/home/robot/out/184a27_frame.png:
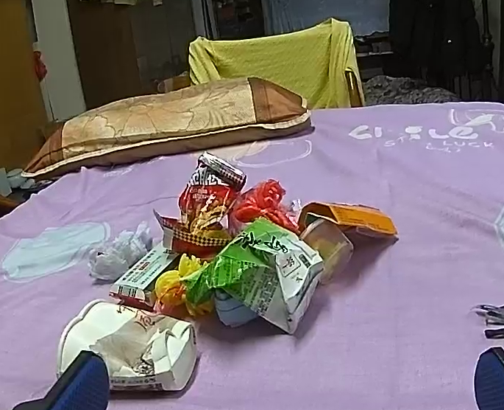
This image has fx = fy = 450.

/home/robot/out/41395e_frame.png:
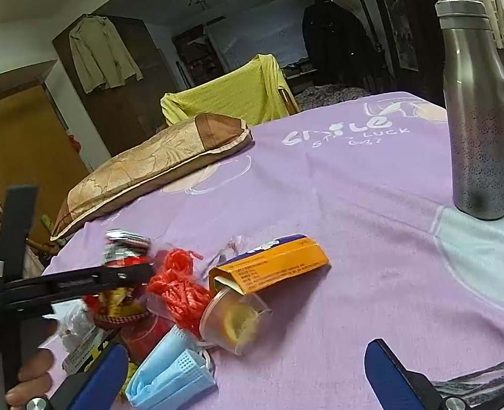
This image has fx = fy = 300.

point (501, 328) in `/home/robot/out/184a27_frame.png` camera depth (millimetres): 288
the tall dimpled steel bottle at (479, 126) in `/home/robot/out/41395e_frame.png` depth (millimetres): 200
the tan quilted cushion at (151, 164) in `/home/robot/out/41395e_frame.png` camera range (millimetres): 702
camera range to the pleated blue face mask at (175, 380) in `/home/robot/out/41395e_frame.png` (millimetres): 174
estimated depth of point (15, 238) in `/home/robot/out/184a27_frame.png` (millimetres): 604
